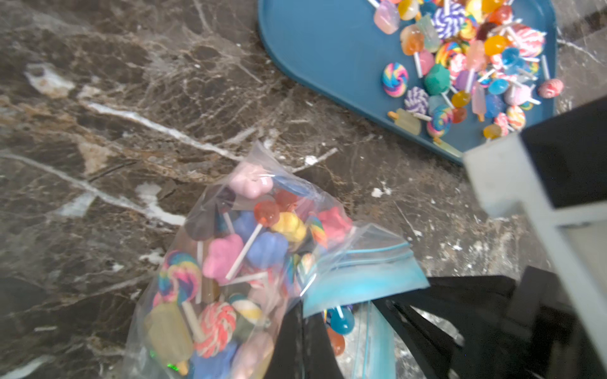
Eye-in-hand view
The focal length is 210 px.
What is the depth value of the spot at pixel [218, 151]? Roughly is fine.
0.13 m.
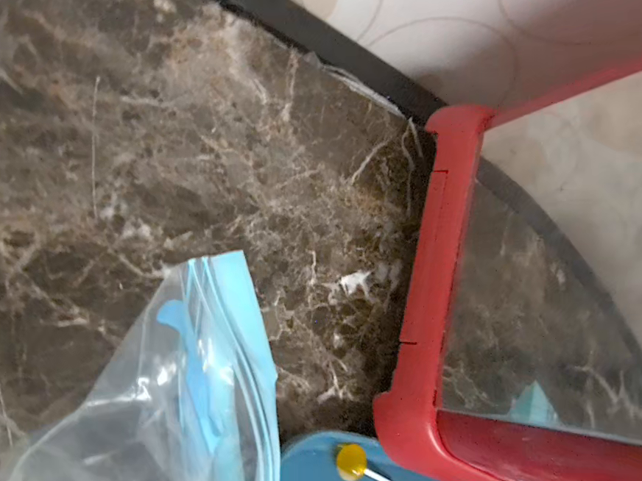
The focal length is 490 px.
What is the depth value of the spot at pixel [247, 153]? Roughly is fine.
0.22 m.
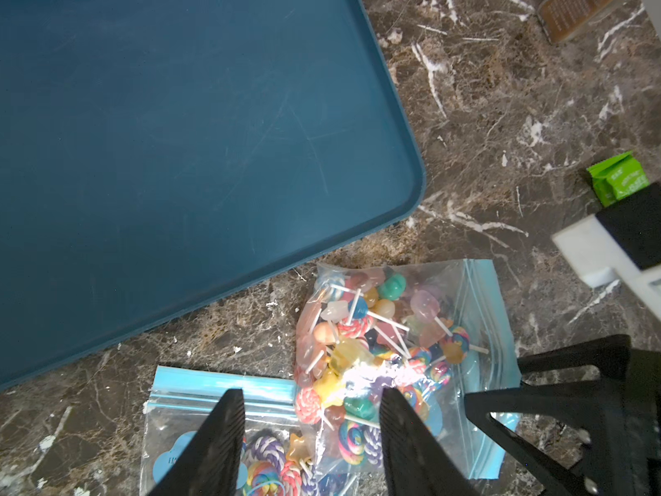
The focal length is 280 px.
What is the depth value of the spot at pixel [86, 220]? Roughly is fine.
0.18 m.
